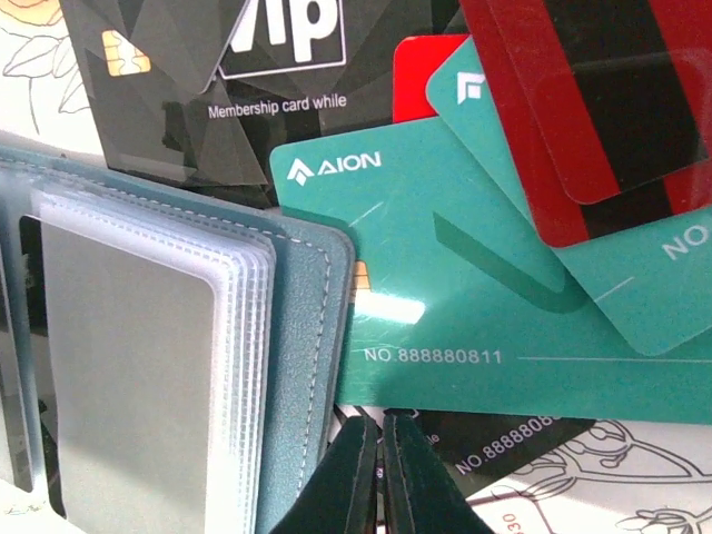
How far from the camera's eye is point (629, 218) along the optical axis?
0.065 metres

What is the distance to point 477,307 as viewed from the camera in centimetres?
8.2

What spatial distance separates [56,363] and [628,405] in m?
0.120

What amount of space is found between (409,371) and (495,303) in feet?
0.072

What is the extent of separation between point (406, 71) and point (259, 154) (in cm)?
3.2

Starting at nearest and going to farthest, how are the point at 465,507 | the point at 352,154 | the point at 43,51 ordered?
the point at 465,507, the point at 352,154, the point at 43,51

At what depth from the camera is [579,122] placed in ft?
0.212

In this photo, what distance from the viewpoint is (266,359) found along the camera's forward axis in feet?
0.299

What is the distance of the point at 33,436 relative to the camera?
0.126 metres

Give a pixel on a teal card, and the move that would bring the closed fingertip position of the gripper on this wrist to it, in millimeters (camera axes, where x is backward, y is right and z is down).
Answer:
(571, 323), offset (18, 29, -26)

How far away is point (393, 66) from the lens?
78 millimetres

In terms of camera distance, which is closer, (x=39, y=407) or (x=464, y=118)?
(x=464, y=118)

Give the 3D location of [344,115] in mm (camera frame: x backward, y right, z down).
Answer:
(-83, -2, -26)

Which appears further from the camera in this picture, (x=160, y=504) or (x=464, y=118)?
(x=160, y=504)

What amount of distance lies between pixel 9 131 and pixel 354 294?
0.095 meters

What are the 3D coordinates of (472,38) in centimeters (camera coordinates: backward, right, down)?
(-6.8, 1.7, -3.3)

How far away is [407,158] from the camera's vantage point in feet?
0.259

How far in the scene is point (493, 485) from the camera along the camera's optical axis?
0.310 feet

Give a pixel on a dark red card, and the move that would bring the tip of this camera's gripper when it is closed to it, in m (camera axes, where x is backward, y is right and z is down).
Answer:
(682,100), offset (0.036, 0.036, -0.056)
